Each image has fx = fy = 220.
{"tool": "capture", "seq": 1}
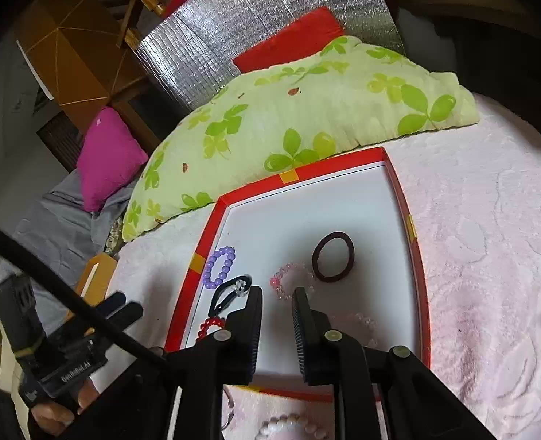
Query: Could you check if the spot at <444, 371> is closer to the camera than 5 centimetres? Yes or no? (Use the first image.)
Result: No
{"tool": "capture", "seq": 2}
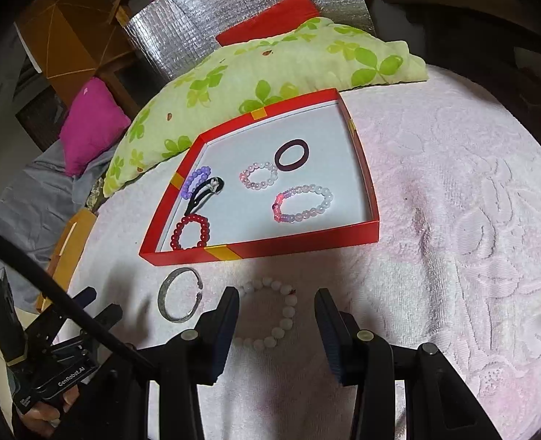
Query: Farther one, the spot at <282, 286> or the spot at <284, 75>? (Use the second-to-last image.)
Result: The spot at <284, 75>
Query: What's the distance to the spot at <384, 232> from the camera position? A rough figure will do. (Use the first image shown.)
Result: 21 centimetres
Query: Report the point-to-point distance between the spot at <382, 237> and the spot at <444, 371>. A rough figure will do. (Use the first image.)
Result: 14 centimetres
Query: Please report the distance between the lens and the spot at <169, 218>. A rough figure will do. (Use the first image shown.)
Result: 52 centimetres
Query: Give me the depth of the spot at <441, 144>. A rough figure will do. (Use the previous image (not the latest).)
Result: 24 centimetres
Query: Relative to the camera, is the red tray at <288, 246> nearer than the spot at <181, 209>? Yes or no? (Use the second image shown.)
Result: Yes
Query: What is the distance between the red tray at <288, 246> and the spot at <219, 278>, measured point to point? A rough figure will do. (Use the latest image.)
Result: 8 centimetres
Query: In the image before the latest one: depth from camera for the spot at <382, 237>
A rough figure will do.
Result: 20 centimetres
